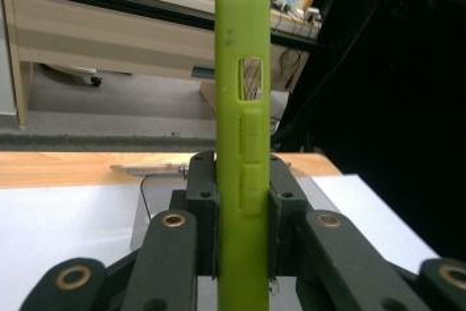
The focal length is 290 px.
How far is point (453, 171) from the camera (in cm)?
107.8
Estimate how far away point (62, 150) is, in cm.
133.2
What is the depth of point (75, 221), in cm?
34.4
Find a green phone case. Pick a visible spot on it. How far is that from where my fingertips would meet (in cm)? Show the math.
Where the fingertips would meet: pixel (229, 177), depth ≈ 11.4 cm
Green phone case: pixel (242, 164), depth ≈ 8.3 cm
Forward = object depth - fingertip depth = 8.3 - 11.4 = -3.1 cm
Right of the fingertips ≈ 0.1 cm
Down from the fingertips ≈ -0.6 cm
Straight-line distance = √(forward² + right² + down²) = √((-3.1)² + 0.1² + (-0.6)²) = 3.2 cm
